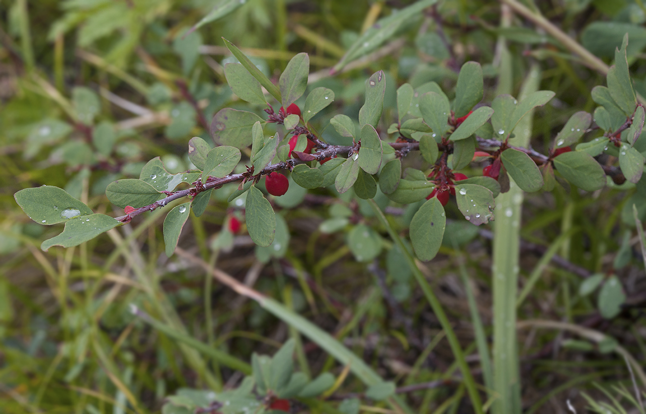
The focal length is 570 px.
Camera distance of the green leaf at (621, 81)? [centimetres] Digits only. 18.0
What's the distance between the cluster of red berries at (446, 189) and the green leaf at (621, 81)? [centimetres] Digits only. 6.4
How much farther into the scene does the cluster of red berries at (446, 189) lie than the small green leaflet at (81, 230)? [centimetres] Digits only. 3.0
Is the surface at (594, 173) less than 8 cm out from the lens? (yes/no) No
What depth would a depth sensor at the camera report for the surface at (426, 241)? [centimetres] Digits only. 18.0
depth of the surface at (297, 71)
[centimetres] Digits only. 17.9
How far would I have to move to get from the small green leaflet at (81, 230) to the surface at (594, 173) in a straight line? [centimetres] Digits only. 15.3
